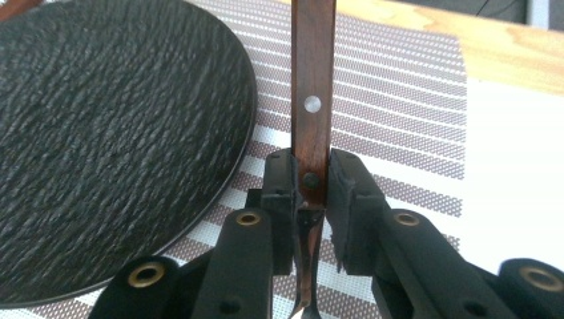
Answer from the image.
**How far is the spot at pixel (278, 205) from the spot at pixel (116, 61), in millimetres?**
187

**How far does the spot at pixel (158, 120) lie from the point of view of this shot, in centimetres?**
18

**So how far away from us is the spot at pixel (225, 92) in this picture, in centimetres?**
18

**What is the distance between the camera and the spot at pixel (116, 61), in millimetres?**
200

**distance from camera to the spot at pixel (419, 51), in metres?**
0.22

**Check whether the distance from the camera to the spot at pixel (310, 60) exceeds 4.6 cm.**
yes

